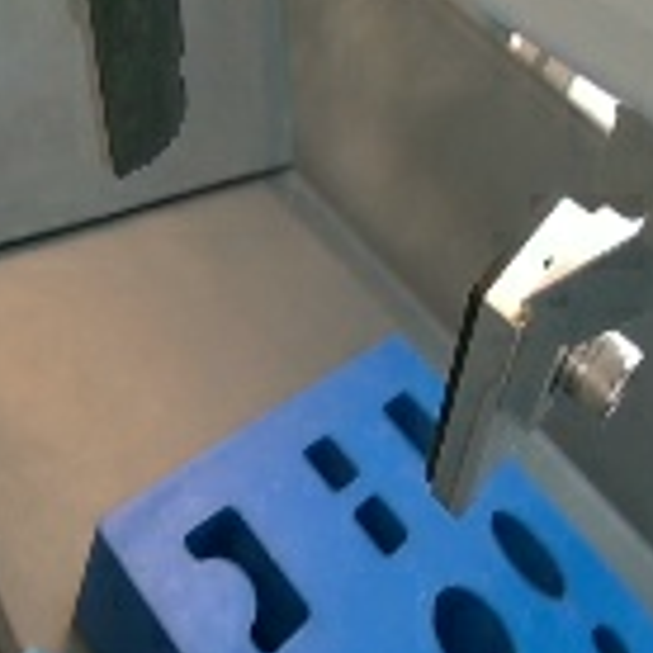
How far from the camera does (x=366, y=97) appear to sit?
1.981ft

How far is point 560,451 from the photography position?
54.7 cm

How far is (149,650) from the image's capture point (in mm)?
269

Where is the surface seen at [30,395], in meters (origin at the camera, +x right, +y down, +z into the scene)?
(-0.152, 0.026, 0.364)

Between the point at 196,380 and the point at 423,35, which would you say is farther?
the point at 423,35

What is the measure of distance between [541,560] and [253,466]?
0.164 metres

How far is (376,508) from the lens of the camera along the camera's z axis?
357 mm

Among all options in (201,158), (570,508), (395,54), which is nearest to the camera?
(570,508)

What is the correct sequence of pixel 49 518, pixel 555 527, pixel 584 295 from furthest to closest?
pixel 555 527, pixel 49 518, pixel 584 295

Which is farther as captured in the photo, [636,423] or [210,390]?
[636,423]

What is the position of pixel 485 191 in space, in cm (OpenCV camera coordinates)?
(11.5, -7.3, 56.5)

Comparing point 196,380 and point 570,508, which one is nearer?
point 196,380

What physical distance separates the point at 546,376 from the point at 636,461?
0.455m

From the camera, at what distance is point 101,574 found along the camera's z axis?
27.9 centimetres

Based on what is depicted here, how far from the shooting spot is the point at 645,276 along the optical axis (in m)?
0.099

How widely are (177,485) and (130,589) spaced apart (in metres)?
0.045

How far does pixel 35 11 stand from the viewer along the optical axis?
17.60 inches

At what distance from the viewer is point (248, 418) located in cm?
42.6

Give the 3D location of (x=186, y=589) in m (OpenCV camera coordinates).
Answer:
(-0.054, 0.076, 0.275)

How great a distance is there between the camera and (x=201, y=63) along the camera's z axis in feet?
1.828

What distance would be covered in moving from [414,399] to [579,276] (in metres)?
0.316

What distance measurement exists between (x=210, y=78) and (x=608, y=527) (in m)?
0.374

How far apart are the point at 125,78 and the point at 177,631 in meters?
0.166
